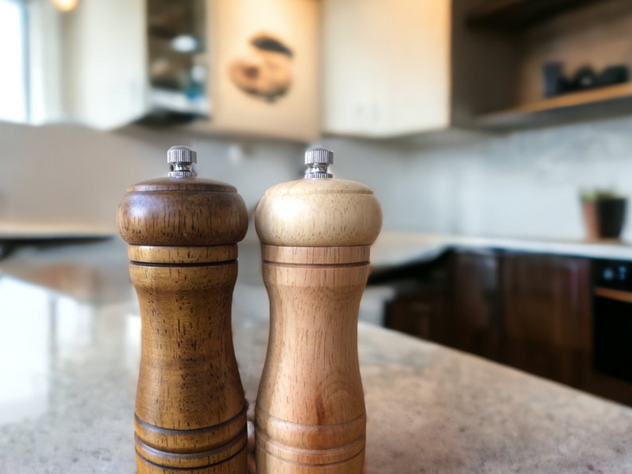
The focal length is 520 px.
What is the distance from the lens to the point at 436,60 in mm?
2680

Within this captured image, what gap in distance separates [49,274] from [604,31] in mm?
2584

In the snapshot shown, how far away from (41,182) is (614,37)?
9.15ft

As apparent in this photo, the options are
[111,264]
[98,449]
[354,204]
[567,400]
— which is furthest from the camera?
[111,264]

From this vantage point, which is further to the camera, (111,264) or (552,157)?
(552,157)

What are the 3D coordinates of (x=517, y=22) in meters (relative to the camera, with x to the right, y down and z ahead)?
(0.95, -1.04, 2.78)

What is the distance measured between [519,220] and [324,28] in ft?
5.25

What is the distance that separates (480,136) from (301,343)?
9.40 ft

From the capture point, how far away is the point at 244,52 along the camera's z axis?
116 inches

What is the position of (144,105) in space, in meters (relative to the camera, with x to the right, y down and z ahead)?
(-0.85, -0.63, 2.51)

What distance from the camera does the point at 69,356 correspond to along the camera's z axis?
0.64 metres

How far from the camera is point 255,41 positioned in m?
2.99

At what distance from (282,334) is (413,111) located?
8.45ft

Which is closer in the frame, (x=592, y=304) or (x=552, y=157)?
(x=592, y=304)

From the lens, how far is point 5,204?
96.0 inches

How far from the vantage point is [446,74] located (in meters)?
2.64

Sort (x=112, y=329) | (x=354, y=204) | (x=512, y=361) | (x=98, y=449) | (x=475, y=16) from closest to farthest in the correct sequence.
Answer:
(x=354, y=204) < (x=98, y=449) < (x=112, y=329) < (x=512, y=361) < (x=475, y=16)

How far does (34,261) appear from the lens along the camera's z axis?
75.9 inches

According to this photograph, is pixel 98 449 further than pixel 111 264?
No

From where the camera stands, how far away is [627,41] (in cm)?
255

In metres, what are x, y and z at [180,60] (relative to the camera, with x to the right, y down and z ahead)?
(-0.72, -0.90, 2.68)

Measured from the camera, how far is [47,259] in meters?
2.01

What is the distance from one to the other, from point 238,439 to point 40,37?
2.92 meters
